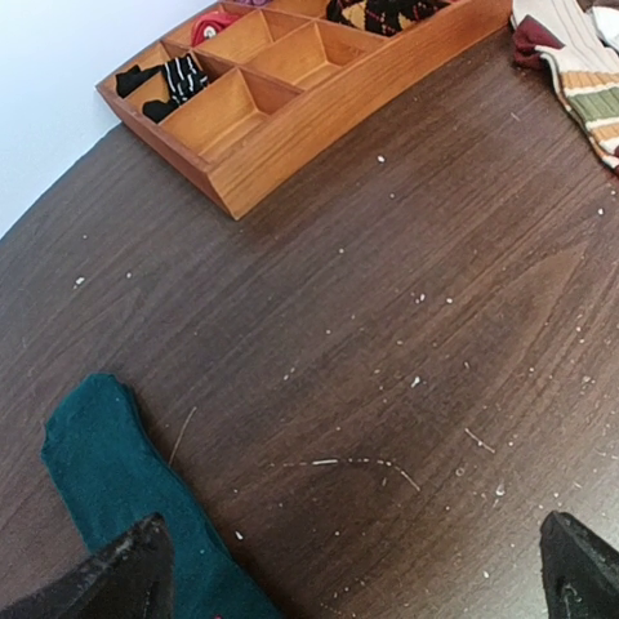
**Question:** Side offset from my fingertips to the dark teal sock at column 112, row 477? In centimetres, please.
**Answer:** 14.1 to the left

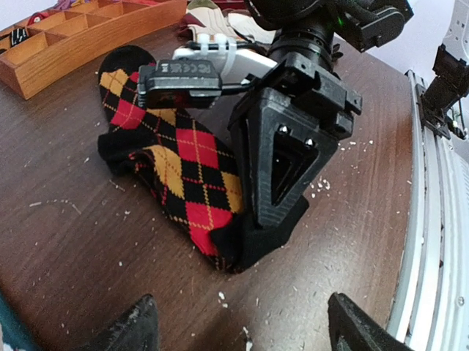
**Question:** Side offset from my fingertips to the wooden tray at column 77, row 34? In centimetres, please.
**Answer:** 22.4 to the left

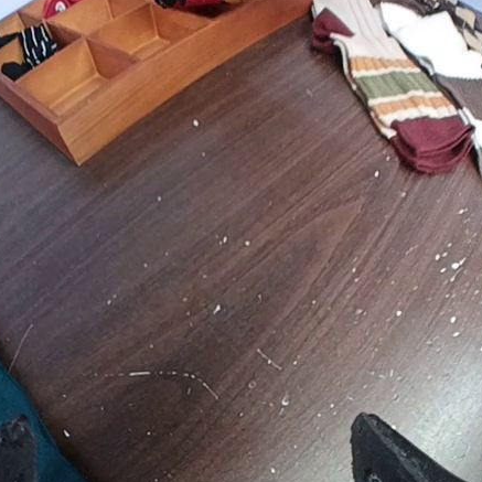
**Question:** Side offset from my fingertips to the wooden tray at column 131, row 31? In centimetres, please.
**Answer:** 6.6 to the left

